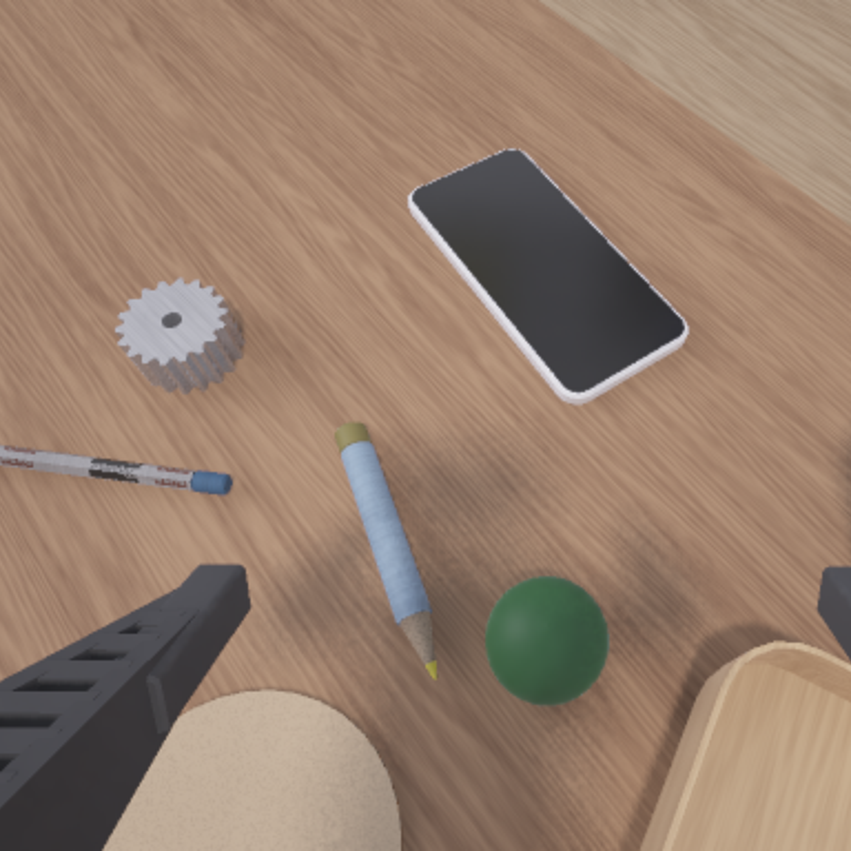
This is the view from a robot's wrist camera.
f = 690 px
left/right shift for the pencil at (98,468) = left 6.8 inches
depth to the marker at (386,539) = 10.3 inches
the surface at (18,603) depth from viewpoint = 10.2 inches
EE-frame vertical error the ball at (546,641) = down 2.9 inches
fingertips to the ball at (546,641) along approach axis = 3.4 inches
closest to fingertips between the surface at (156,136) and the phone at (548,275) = the phone at (548,275)
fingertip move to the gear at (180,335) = left 5.8 inches, up 0.2 inches and forward 7.3 inches
